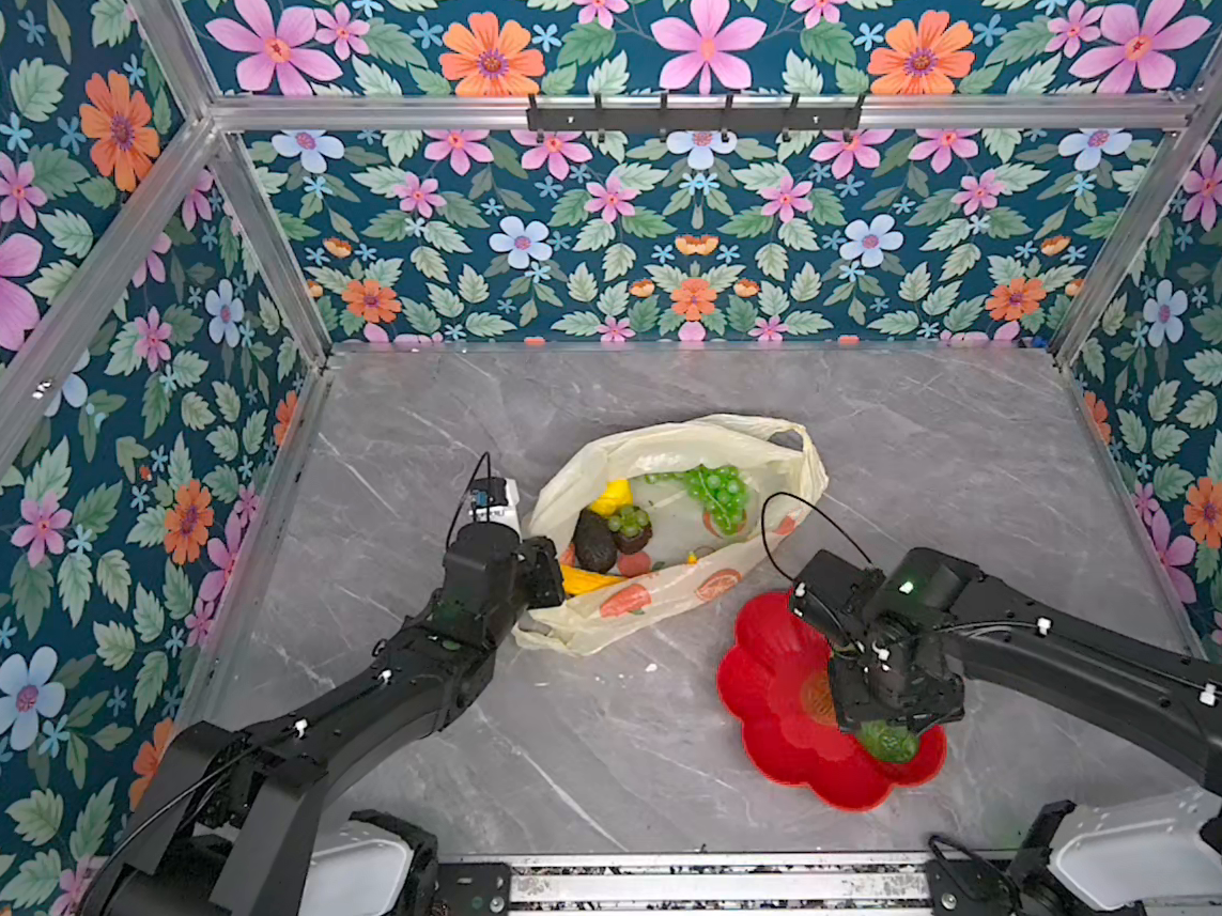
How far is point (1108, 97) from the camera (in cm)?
95.0
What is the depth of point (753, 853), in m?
0.791
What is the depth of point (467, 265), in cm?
115.2
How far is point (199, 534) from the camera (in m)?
0.978
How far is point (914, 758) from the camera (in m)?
0.809
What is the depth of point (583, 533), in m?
0.967
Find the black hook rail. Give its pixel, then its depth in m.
(665, 119), 0.939 m
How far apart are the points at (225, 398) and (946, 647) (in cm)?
93.3
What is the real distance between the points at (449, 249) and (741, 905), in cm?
89.2
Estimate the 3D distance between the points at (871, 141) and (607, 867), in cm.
89.4
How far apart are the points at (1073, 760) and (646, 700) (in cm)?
46.9
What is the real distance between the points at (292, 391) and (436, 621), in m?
0.680
